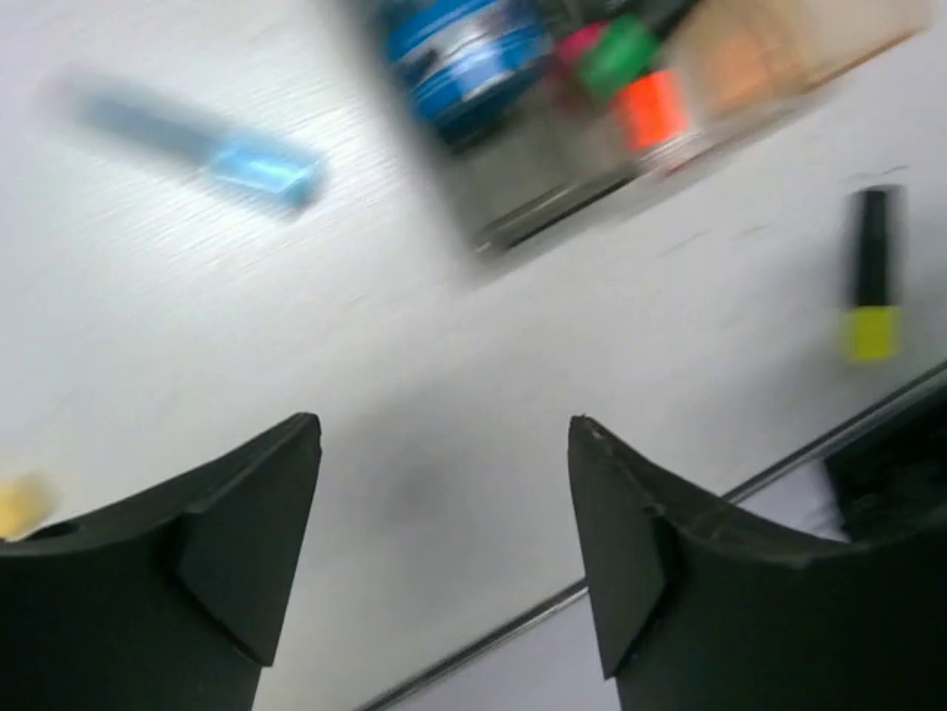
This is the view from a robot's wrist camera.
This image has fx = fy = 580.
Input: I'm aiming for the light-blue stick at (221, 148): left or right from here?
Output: From what I can see, left.
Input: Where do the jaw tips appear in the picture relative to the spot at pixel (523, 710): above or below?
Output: The jaw tips appear above the spot at pixel (523, 710) in the picture.
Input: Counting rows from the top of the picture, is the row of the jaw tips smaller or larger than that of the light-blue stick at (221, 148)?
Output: The row number is larger for the jaw tips.
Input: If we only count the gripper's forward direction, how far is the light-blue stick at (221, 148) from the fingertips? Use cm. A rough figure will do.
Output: 16 centimeters ahead.
